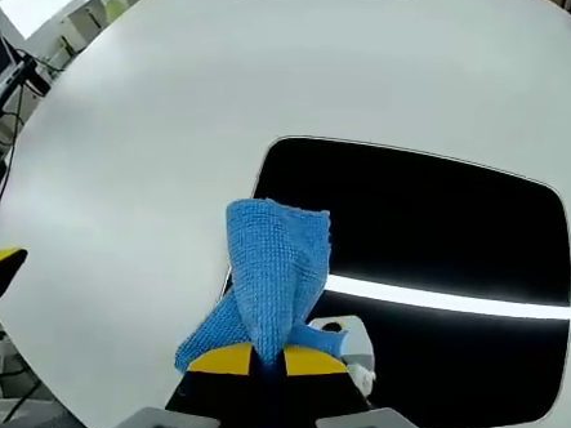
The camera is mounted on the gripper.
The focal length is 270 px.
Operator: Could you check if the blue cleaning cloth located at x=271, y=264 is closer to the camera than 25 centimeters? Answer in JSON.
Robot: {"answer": true}
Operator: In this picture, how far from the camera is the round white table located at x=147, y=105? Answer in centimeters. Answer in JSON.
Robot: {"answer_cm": 24.1}
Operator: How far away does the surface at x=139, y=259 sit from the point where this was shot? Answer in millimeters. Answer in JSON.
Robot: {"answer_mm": 167}
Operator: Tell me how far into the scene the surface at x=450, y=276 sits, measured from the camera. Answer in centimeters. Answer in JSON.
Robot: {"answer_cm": 12.8}
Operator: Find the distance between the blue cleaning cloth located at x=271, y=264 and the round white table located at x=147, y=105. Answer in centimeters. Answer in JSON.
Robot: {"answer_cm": 23.2}
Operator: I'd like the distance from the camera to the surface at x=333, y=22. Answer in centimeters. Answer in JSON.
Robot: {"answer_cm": 25.3}
